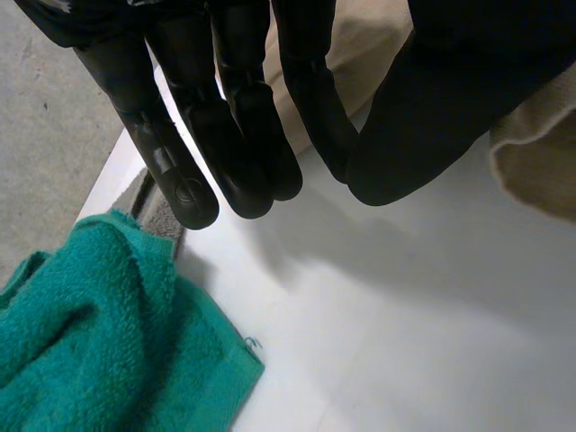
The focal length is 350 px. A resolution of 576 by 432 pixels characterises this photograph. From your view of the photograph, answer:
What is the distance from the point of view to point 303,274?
0.467 feet

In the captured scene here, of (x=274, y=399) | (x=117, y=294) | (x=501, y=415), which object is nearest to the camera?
(x=501, y=415)

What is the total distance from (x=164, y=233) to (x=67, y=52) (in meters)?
0.42

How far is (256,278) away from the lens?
16.1 cm

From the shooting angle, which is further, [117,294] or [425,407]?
[117,294]

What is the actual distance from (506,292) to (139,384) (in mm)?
149

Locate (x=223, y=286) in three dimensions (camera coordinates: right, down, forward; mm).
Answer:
(-32, 34, 175)

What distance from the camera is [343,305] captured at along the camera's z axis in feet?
0.41

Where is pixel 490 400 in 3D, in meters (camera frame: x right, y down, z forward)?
(0.049, 0.044, 0.086)

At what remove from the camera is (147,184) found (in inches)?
10.89

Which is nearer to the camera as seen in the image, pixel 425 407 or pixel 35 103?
pixel 425 407

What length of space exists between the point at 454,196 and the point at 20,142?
1.872 ft

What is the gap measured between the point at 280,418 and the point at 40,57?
0.56 metres

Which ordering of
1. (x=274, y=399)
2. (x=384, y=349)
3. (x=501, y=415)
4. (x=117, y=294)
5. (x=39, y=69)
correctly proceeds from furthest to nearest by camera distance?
1. (x=39, y=69)
2. (x=117, y=294)
3. (x=274, y=399)
4. (x=384, y=349)
5. (x=501, y=415)

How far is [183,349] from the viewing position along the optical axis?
165 mm

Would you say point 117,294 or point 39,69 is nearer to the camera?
point 117,294

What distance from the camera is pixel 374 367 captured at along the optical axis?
4.28 inches

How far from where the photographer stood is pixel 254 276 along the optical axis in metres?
0.16

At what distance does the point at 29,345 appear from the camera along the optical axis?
0.538 ft

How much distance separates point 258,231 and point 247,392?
71 mm

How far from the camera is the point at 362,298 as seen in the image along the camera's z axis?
0.12 meters

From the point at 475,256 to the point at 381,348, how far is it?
0.04m

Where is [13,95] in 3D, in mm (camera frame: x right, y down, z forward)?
(-365, -163, 464)
